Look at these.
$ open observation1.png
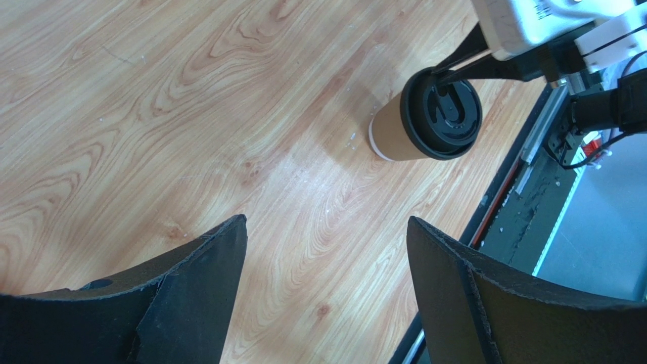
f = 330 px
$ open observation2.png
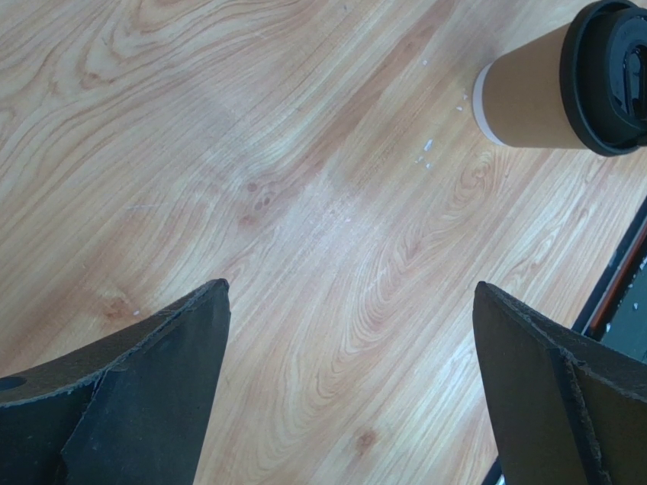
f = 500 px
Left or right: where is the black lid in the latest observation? Right.
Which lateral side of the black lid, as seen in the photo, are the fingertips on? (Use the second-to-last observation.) Left.
